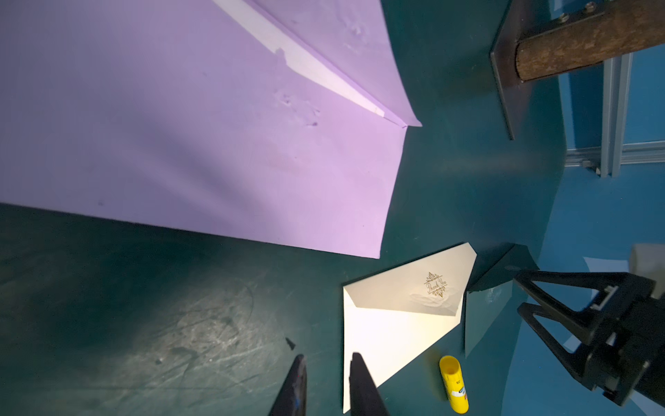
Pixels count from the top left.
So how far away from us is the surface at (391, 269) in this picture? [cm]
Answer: 21.0 cm.
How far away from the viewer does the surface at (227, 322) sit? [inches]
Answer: 5.0 in.
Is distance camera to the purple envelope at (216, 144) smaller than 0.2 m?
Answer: Yes.
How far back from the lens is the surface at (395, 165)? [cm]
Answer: 19.3 cm.
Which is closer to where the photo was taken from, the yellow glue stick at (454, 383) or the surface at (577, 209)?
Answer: The yellow glue stick at (454, 383).
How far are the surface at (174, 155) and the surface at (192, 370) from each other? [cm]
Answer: 10.1 cm.
